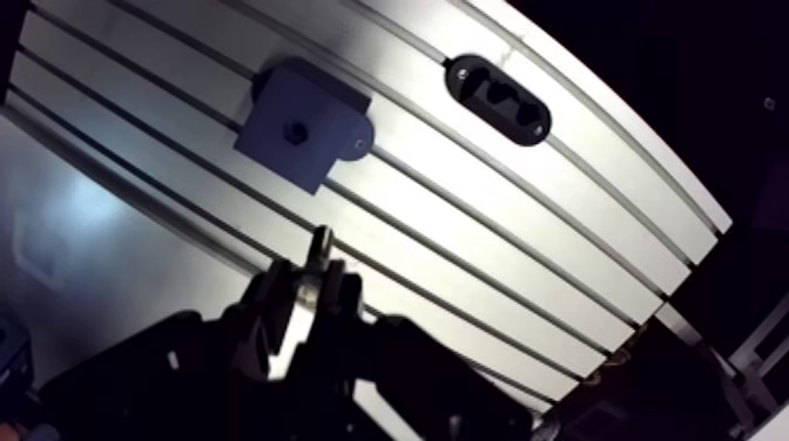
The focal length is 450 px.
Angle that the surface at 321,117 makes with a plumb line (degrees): 90
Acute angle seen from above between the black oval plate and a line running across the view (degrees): 35
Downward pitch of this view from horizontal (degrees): 66
